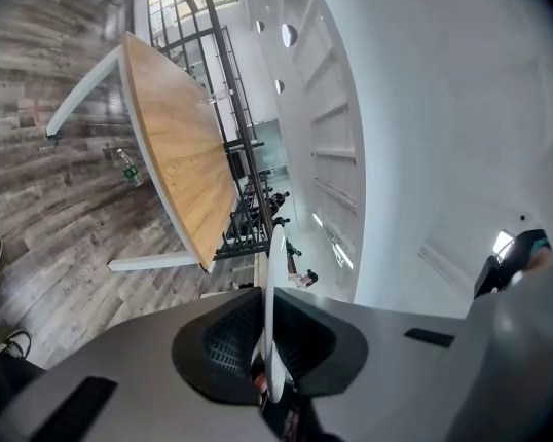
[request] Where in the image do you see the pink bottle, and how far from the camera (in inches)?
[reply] I don't see a pink bottle.
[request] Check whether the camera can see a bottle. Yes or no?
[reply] yes
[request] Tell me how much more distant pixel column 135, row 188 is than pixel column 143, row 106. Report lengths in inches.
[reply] 25.2 inches
